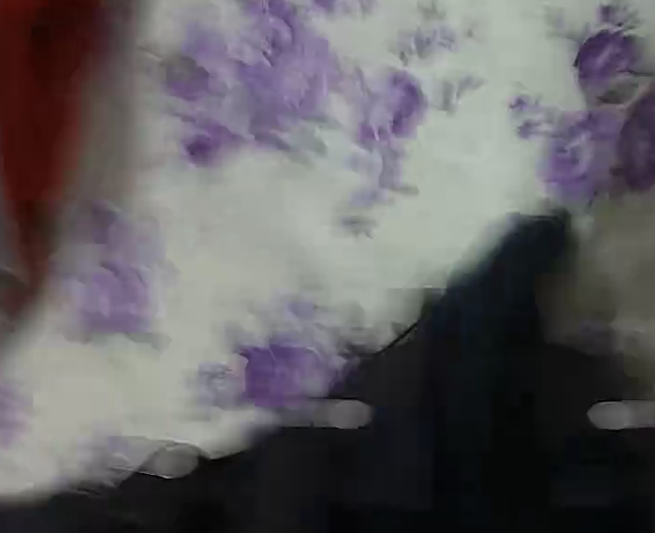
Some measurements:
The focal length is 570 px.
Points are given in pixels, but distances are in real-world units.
how far is it pixel (567, 164) to pixel (88, 357) 14.5 cm
Please report the distance between the lens and pixel (536, 414). 8.4 cm
What's the front-to-back distance from pixel (481, 12) to pixel (88, 357), relative to the camera? 3.9 cm
What's the depth to pixel (207, 267)? 14.9 cm
